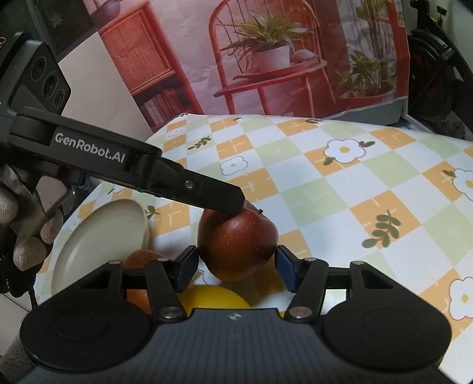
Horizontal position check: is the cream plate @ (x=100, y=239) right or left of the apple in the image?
left

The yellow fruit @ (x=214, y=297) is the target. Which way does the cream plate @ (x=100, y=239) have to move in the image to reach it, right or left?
right

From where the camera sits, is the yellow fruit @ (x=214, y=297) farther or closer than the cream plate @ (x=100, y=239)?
closer

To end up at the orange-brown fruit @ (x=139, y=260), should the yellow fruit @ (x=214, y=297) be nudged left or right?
left

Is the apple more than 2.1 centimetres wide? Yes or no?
Yes

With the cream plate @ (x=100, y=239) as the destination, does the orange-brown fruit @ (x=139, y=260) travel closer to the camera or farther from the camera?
farther

